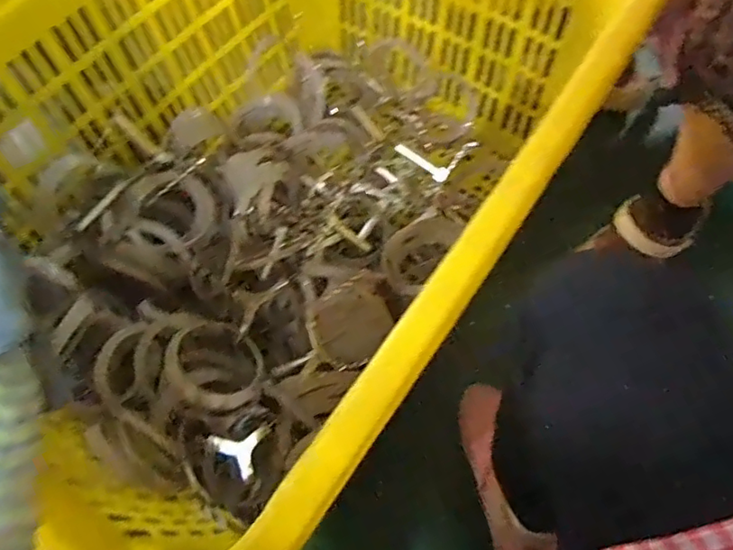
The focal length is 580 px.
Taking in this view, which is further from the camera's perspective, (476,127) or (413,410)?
(476,127)

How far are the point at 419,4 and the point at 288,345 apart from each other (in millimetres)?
562

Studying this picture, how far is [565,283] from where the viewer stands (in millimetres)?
834

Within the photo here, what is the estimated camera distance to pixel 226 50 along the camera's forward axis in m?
0.910

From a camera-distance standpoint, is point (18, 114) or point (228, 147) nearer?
point (18, 114)

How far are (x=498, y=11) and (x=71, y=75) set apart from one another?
57.8 centimetres

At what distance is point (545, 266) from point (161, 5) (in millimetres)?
643

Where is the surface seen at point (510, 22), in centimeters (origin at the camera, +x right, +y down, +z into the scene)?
(20.8, -36.2, 82.3)

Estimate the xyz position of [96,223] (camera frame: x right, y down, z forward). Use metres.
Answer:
(-0.354, -0.068, 0.766)

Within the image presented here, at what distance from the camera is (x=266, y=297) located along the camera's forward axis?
29.06 inches

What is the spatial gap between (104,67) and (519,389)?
71.1cm

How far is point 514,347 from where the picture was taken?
2.734 feet

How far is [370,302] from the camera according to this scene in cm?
74.2

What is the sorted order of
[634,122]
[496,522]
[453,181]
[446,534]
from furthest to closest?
[634,122] → [453,181] → [446,534] → [496,522]

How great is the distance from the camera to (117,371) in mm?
682

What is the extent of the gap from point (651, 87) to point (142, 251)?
0.856 metres

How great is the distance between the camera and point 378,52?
990 mm

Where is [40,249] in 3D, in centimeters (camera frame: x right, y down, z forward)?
(-43.2, -3.4, 77.4)

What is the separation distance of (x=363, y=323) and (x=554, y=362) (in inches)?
11.72

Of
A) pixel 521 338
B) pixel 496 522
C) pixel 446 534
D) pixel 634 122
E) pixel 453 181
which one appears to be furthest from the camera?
pixel 634 122

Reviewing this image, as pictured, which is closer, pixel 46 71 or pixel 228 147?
pixel 46 71

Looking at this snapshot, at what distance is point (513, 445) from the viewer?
803 mm

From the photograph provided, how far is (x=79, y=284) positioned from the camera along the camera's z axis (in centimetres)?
76.9
